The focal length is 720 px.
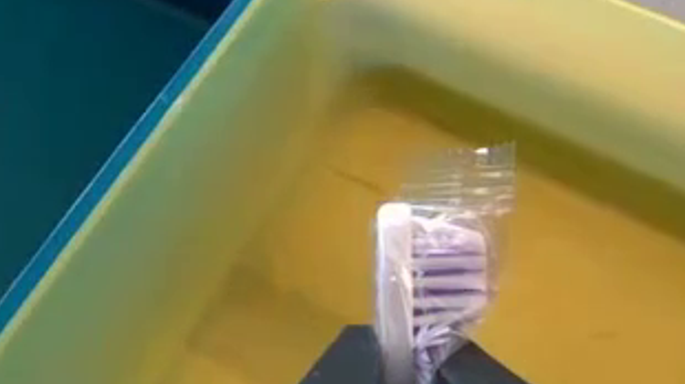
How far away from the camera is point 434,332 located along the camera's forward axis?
0.297ft

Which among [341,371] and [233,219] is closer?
[341,371]

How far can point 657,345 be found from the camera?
6.94 inches

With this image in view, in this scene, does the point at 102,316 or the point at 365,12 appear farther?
the point at 365,12

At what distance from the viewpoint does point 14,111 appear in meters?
0.210

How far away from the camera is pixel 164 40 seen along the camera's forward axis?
218 millimetres

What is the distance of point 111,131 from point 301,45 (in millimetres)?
65

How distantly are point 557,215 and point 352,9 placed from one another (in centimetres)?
7.7

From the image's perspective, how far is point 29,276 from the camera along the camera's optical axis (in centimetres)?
12.6

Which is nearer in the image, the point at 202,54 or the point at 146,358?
the point at 202,54

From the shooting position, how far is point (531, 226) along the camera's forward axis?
194 millimetres

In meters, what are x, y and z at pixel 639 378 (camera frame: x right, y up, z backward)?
(0.072, -0.046, -0.172)

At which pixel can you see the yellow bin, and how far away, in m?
(655, 120), 0.177 m

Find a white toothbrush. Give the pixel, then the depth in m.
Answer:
(434, 261), 0.093 m

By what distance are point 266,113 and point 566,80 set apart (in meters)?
0.075

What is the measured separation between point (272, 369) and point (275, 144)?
0.058 m

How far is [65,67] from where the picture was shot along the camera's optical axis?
21.6 cm

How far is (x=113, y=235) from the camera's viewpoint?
13.8 cm

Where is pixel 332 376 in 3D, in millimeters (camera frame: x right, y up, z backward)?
(-1, -22, -84)
